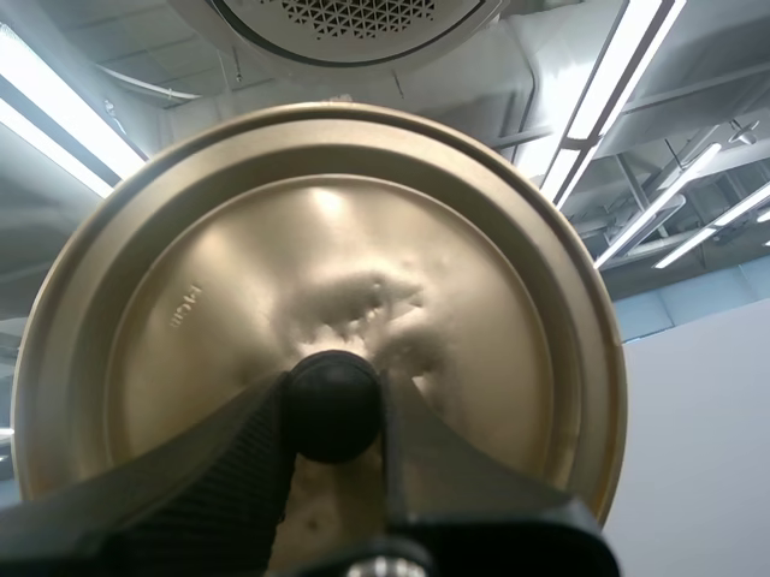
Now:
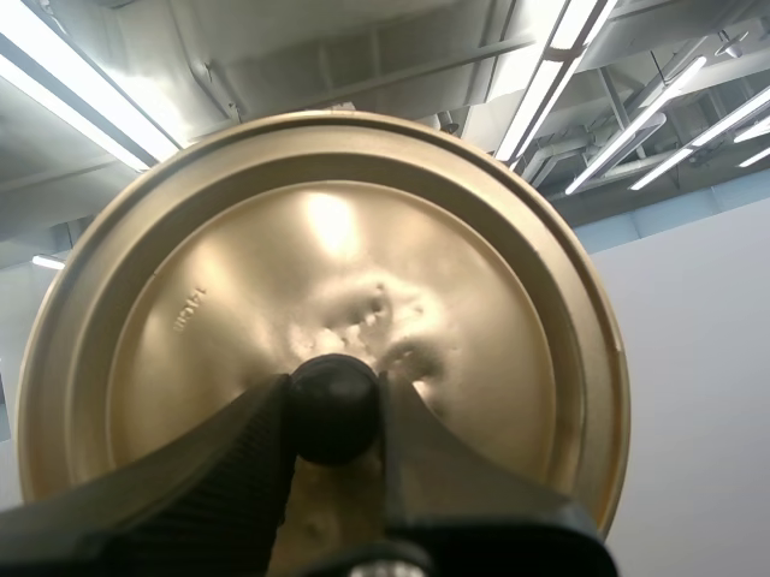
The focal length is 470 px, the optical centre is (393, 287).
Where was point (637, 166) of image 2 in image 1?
[660, 245]
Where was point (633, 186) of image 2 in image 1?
[657, 265]
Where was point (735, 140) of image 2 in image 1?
[758, 219]
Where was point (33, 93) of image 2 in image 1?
[89, 183]
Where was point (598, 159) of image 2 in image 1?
[620, 238]
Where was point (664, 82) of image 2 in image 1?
[681, 166]
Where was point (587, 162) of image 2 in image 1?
[609, 241]
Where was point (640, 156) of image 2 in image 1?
[663, 235]
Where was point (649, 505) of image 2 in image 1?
out of view
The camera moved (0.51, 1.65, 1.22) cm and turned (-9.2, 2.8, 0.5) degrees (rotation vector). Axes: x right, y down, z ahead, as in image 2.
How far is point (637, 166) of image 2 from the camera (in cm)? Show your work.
Match in image 1: (660, 245)
Lens distortion: small
Without the rotation = (660, 245) rotated by (9.2, -2.8, -0.5) degrees = (637, 167)
Parallax in y = 167 - 166 = 1 px, too small to triangulate
Depth by eye ≈ 488.5 cm
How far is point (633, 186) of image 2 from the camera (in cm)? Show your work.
Match in image 1: (657, 265)
Lens distortion: small
Without the rotation = (657, 265) rotated by (9.2, -2.8, -0.5) degrees = (632, 187)
Parallax in x = 632 - 633 = -1 px, too small to triangulate
Depth by eye ≈ 518.2 cm
